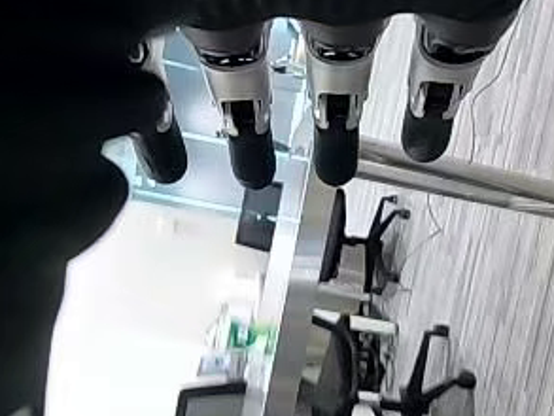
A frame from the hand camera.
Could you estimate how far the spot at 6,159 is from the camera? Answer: The camera is separated from the spot at 6,159 by 5.5 cm.
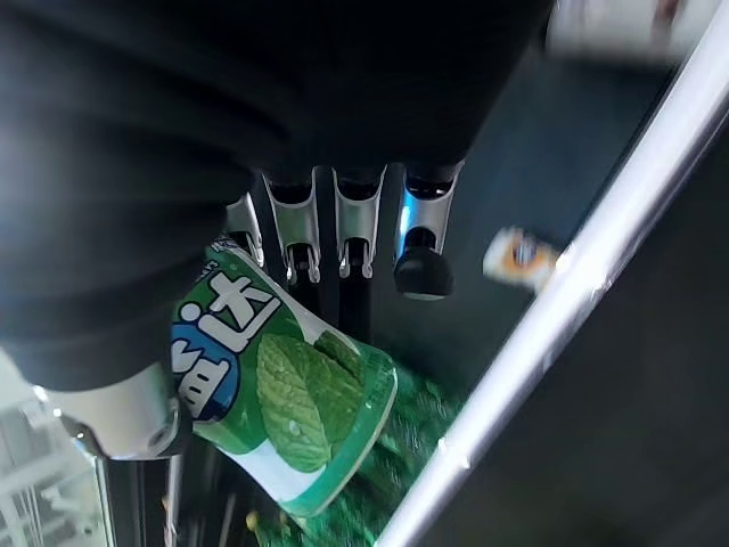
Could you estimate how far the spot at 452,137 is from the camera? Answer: The camera is separated from the spot at 452,137 by 7.9 cm.
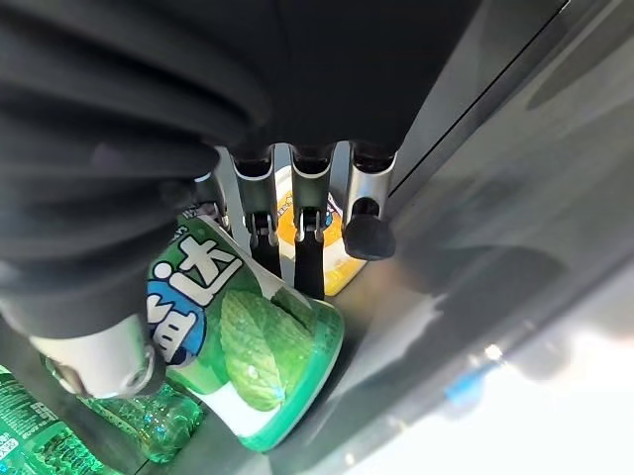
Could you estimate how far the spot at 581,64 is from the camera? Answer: The camera is separated from the spot at 581,64 by 13.8 cm.
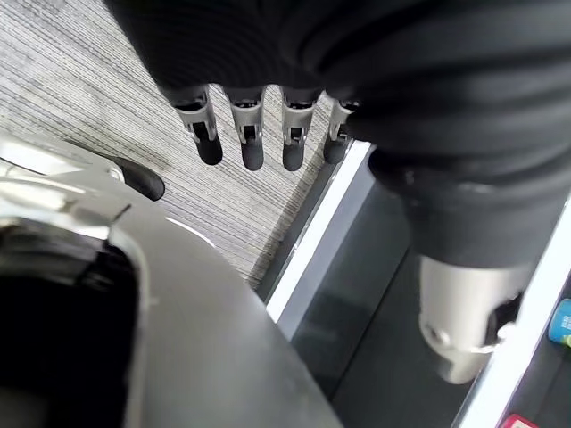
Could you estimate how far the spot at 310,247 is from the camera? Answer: The camera is separated from the spot at 310,247 by 58.6 cm.
